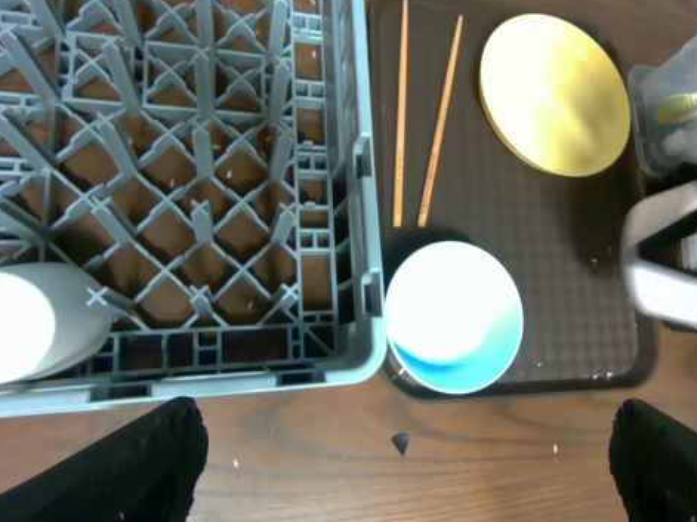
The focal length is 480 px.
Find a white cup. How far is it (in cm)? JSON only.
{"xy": [15, 329], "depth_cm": 24.0}
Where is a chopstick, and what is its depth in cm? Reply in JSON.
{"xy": [452, 61], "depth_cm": 48.6}
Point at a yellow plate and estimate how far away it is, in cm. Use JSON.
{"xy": [554, 98], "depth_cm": 51.9}
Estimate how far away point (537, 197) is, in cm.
48.8
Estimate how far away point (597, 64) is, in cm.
53.0
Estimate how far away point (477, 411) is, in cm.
42.1
